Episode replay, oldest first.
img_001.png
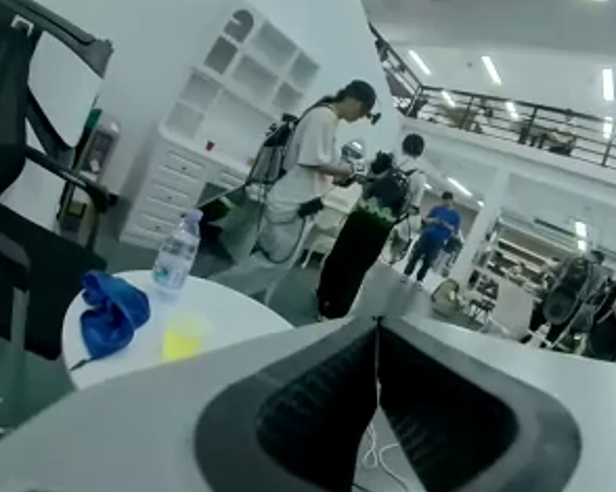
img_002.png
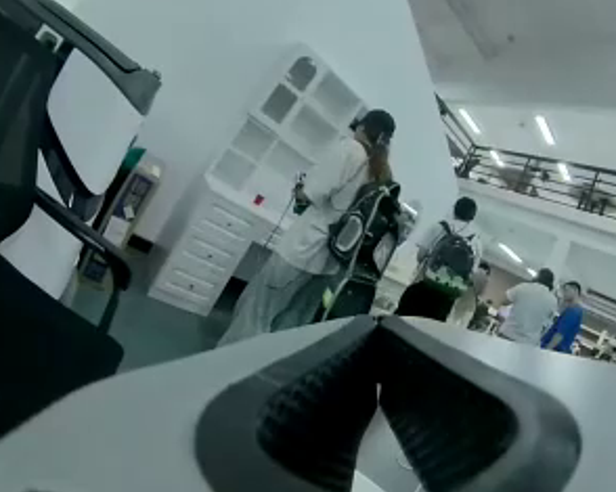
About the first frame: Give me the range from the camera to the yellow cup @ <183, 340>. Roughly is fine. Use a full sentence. The yellow cup @ <183, 340> has a depth from the camera of 0.5 m.
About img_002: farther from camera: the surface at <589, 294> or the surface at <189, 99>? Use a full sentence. Of the surface at <589, 294> and the surface at <189, 99>, the more remote from the camera is the surface at <589, 294>.
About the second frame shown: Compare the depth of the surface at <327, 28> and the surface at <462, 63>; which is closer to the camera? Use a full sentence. In the comparison between the surface at <327, 28> and the surface at <462, 63>, the closer to the camera is the surface at <327, 28>.
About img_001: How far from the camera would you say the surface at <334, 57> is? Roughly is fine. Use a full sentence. Measured from the camera, the surface at <334, 57> is 2.7 m away.
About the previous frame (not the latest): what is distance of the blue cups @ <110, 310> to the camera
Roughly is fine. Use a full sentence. Relative to the camera, the blue cups @ <110, 310> sits at a depth of 0.5 m.
